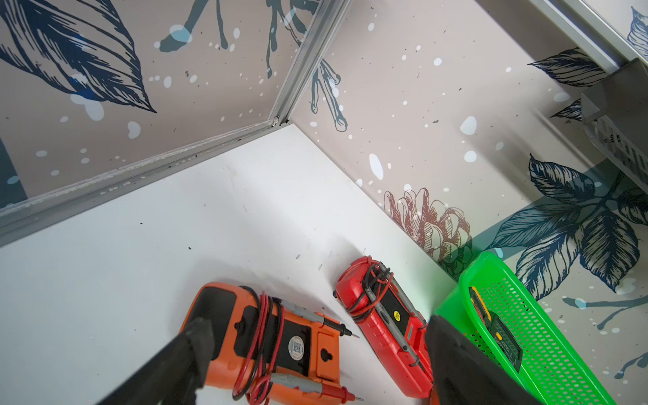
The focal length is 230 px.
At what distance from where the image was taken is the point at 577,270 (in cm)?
48.9

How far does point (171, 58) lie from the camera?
284mm

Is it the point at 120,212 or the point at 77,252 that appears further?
the point at 120,212

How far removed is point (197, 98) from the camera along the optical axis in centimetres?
36.0

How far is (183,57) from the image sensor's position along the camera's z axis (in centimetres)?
29.7

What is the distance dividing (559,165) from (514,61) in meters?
0.204

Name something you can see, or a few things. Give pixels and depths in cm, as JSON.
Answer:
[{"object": "orange multimeter", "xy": [273, 336], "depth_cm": 22.4}]

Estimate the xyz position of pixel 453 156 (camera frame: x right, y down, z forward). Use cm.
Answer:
(29.1, -8.5, 49.6)

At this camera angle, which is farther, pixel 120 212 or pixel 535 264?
pixel 535 264

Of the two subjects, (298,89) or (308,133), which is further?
(308,133)

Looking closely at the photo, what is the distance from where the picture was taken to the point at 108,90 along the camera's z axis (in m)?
0.250

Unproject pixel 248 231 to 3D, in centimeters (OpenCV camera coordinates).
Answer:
(-10.3, 4.5, 32.5)

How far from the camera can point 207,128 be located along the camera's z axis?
0.429m

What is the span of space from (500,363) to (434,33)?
51.3cm

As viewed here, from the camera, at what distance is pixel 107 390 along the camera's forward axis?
0.178m

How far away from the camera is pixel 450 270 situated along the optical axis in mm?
598

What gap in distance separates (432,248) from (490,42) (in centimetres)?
42.7

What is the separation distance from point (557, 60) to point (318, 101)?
0.438m
